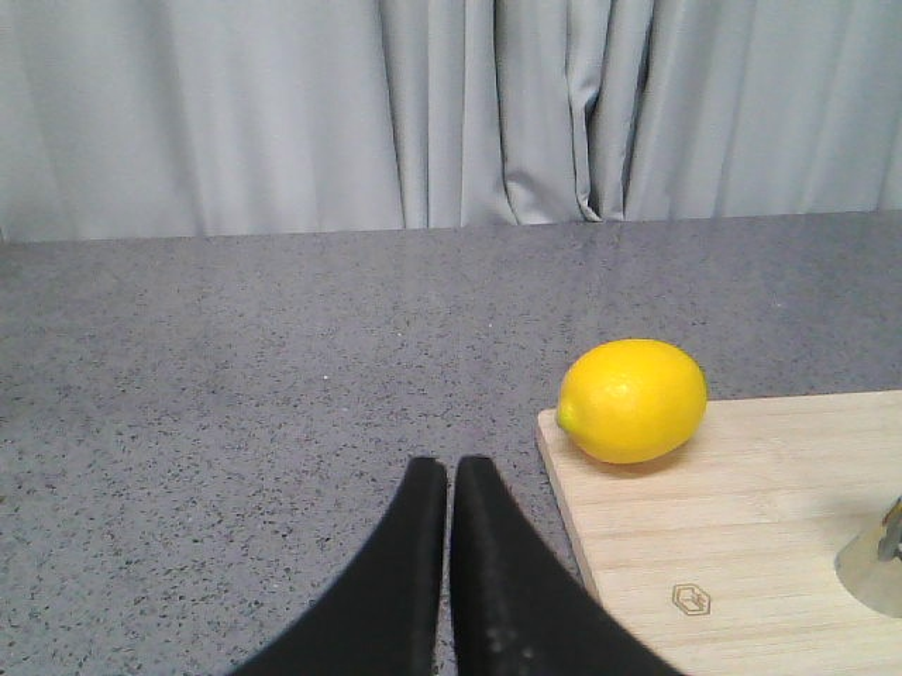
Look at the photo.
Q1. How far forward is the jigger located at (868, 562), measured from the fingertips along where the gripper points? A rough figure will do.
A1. 16 centimeters

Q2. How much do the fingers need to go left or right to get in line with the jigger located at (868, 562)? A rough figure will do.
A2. right 19 centimeters

